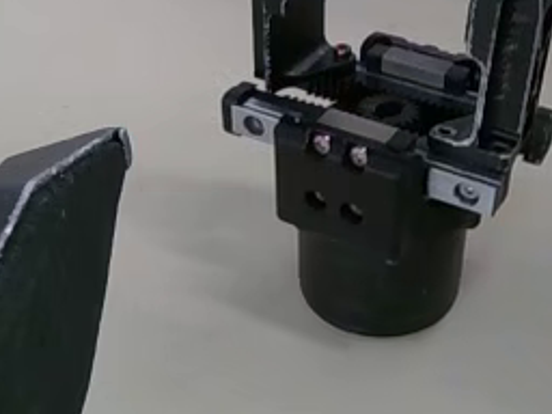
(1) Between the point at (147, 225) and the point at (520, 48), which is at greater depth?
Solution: The point at (147, 225) is the farther one.
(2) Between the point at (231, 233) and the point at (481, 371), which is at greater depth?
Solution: The point at (231, 233) is the farther one.
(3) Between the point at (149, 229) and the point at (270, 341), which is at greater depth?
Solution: The point at (149, 229) is the farther one.
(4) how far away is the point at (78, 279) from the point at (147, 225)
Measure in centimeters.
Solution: Looks like 19.0cm.
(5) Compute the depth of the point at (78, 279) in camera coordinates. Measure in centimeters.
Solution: I'd say 8.9cm.
